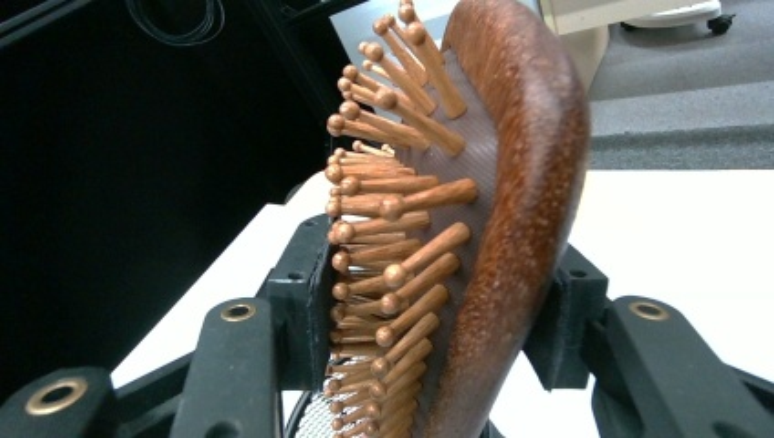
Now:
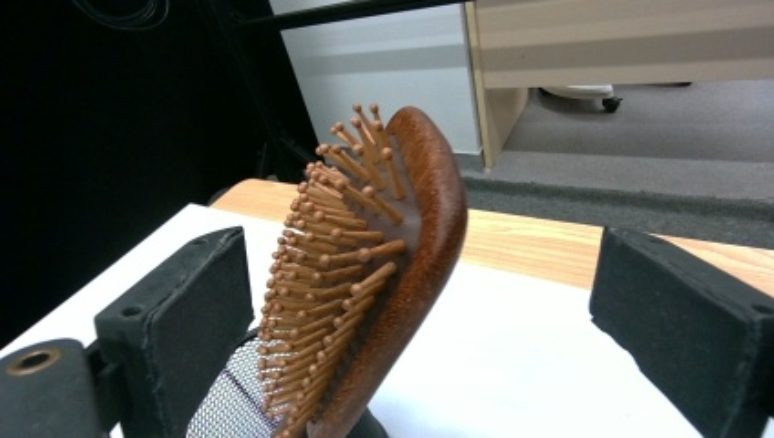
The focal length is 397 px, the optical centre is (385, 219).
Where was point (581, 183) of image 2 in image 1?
[689, 124]
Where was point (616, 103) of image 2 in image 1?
[727, 21]
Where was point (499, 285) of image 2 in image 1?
[641, 261]
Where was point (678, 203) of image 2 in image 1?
out of view
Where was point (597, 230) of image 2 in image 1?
[771, 175]
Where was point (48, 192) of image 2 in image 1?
[146, 209]
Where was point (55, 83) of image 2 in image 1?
[138, 107]
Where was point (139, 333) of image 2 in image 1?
on the gripper
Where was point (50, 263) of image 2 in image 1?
[157, 273]
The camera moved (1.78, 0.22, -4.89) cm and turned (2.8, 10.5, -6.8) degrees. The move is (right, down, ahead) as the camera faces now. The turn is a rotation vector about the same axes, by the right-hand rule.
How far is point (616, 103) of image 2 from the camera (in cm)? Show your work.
Same point in image 1: (727, 21)
Lens distortion: small
Without the rotation = (727, 21) rotated by (-2.8, -10.5, 6.8) degrees = (628, 99)
Disparity in x = 628 - 616 = 12 px
Pixels from centre = 628 - 385 = 243 px
Depth = (focal length * move right - pixels from centre * move ahead) / disparity = (397 * 1.78 - 243 * (-4.89)) / 12 = (706.66 - (-1188.27)) / 12 = 1894.93 / 12 = 157.9 cm
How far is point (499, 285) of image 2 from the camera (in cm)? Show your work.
Same point in image 1: (641, 261)
Lens distortion: small
Without the rotation = (641, 261) rotated by (-2.8, -10.5, 6.8) degrees = (543, 300)
Disparity in x = 543 - 499 = 44 px
Pixels from centre = 543 - 385 = 158 px
Depth = (focal length * move right - pixels from centre * move ahead) / disparity = (397 * 1.78 - 158 * (-4.89)) / 44 = (706.66 - (-772.62)) / 44 = 1479.28 / 44 = 33.6 cm
